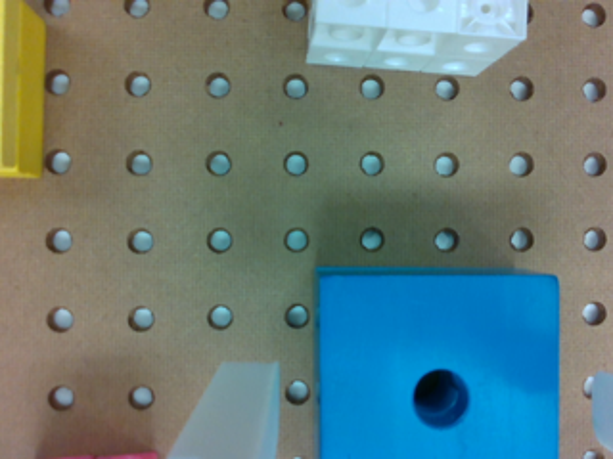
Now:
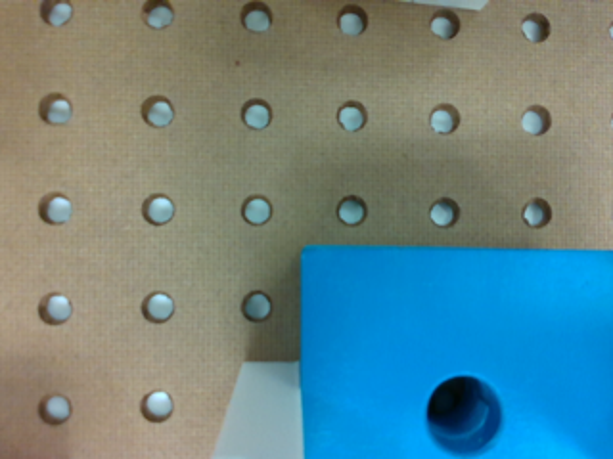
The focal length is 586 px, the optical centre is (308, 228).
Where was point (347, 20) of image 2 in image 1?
[368, 86]
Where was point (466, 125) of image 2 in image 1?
[464, 169]
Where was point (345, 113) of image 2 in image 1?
[366, 161]
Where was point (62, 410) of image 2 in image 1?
[146, 398]
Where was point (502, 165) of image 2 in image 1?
[494, 201]
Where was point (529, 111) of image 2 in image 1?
[516, 157]
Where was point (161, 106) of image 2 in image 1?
[221, 158]
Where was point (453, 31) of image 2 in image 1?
[453, 93]
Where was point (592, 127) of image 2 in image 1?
[568, 169]
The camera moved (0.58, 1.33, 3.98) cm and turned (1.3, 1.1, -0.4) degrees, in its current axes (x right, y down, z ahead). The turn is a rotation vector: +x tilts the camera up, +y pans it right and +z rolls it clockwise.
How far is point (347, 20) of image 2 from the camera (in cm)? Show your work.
In image 1: (368, 86)
Lens distortion: small
With the camera's turn undone = (368, 86) rotated by (-1.3, -1.1, 0.4) degrees = (357, 101)
Parallax in y = 101 - 20 = 81 px
Pixels from centre = 101 - 228 = -127 px
Depth = (focal length * move down - pixels from centre * move ahead) / parallax = (586 * 1.33 - (-127) * 3.98) / 81 = (779.38 - (-505.46)) / 81 = 1284.84 / 81 = 15.9 cm
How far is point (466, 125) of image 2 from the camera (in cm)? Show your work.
In image 1: (464, 169)
Lens distortion: small
With the camera's turn undone = (464, 169) rotated by (-1.3, -1.1, 0.4) degrees = (452, 184)
Parallax in y = 184 - 125 = 59 px
Pixels from centre = 184 - 228 = -44 px
Depth = (focal length * move down - pixels from centre * move ahead) / parallax = (586 * 1.33 - (-44) * 3.98) / 59 = (779.38 - (-175.12)) / 59 = 954.5 / 59 = 16.2 cm
